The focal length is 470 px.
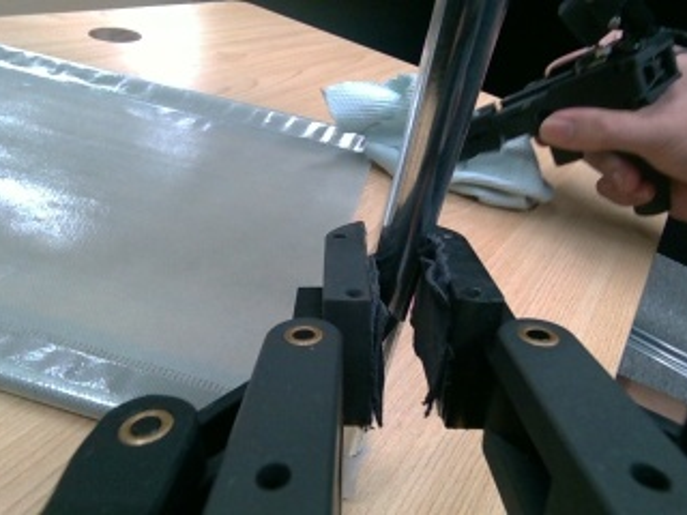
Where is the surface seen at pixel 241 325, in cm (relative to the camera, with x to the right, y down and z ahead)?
(-4.4, 2.9, 20.1)

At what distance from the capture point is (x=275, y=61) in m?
0.48

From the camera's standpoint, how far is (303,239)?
25.6 cm

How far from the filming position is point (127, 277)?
0.694ft

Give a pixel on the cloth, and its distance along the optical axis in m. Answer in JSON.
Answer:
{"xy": [499, 174], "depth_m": 0.313}

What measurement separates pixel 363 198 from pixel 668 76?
183 mm

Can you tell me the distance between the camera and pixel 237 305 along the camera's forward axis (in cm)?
20.9

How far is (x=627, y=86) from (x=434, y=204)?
0.22 metres

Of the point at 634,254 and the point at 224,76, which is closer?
the point at 634,254

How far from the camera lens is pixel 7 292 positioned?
194 mm

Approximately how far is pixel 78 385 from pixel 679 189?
0.33 m

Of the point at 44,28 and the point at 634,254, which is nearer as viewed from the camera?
the point at 634,254

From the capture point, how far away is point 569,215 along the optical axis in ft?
1.07

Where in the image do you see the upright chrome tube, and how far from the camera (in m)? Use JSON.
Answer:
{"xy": [439, 129], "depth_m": 0.084}

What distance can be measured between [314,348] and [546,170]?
366 millimetres

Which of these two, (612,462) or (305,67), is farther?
(305,67)

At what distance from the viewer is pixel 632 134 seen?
25.5 cm

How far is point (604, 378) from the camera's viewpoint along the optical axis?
0.206ft

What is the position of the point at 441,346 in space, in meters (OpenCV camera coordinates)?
(0.017, 0.016, 0.083)
